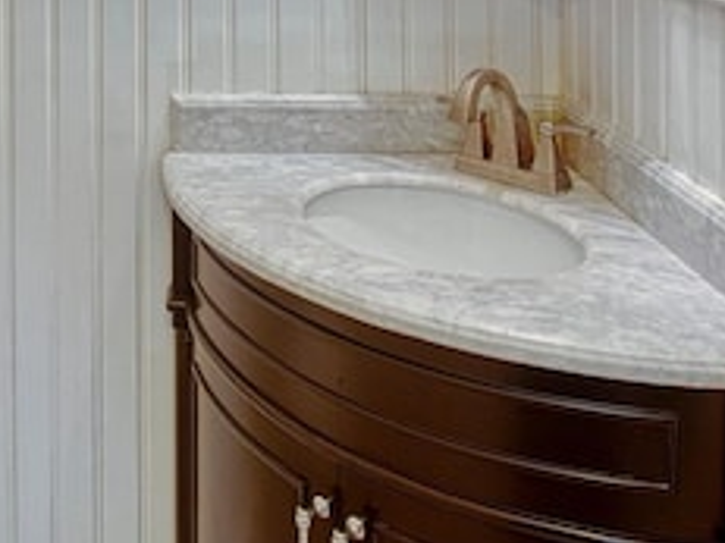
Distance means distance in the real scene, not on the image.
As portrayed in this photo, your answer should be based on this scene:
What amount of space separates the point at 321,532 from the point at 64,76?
0.87m

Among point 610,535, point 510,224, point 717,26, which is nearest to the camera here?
point 610,535

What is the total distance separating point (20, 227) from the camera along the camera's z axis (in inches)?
81.8

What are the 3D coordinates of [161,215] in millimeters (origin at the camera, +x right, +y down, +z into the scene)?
(-309, -87, 2110)

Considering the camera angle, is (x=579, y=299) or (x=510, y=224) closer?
(x=579, y=299)

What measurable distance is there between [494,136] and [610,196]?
7.7 inches

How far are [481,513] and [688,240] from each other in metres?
0.42

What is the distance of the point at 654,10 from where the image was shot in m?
1.77

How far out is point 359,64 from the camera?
215 cm

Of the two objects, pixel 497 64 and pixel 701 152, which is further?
pixel 497 64

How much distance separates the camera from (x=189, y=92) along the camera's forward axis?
2097 millimetres

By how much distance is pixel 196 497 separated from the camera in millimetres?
2049

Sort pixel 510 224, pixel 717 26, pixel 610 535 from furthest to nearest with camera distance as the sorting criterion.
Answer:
pixel 510 224 > pixel 717 26 > pixel 610 535

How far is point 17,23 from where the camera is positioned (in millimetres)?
2035

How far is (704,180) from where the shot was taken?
5.33 feet

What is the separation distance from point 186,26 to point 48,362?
56cm

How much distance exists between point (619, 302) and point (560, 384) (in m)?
0.16

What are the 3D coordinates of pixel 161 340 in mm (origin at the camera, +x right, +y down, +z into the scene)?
(-312, 107, 2131)

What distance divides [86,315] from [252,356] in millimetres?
509

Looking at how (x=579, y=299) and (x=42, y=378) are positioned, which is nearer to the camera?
(x=579, y=299)

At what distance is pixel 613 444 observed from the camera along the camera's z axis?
131cm

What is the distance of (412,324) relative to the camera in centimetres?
139

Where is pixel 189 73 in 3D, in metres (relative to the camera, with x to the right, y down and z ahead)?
(-0.26, -0.30, 2.09)
